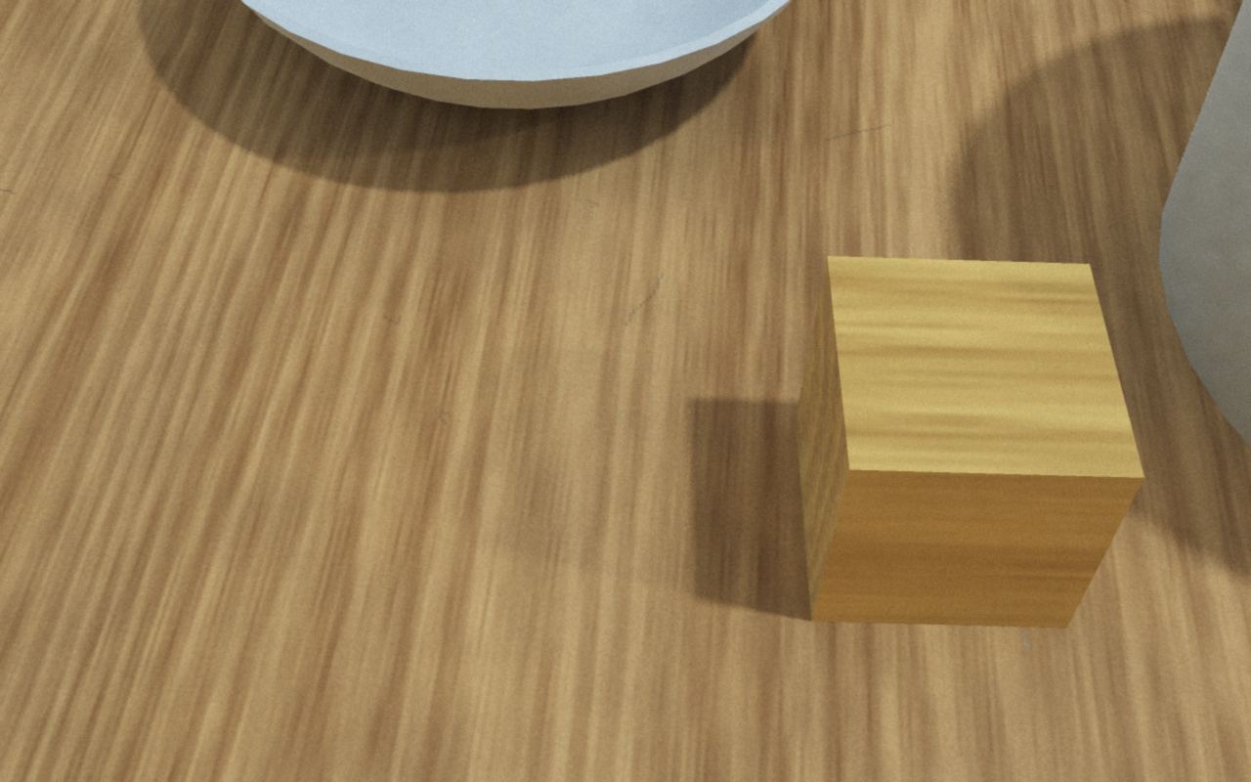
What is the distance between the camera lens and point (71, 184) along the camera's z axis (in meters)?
0.319

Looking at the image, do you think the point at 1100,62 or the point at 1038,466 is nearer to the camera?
the point at 1038,466

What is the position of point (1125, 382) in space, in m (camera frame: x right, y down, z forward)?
(0.098, -0.002, 0.294)

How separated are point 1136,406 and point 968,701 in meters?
0.077

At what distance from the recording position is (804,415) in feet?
0.895

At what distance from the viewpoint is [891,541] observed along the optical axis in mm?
238

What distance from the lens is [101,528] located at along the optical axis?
10.42 inches

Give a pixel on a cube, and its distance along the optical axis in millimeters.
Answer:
[960,443], 227 millimeters

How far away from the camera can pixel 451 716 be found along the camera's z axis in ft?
0.800

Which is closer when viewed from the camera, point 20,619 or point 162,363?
point 20,619

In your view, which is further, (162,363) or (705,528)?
(162,363)

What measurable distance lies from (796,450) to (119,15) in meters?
0.198

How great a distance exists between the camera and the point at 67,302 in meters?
0.298

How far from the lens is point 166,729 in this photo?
0.241 m

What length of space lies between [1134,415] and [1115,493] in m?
0.067

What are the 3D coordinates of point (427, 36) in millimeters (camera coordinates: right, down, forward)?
(-46, -83, 348)

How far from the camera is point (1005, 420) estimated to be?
0.230 meters
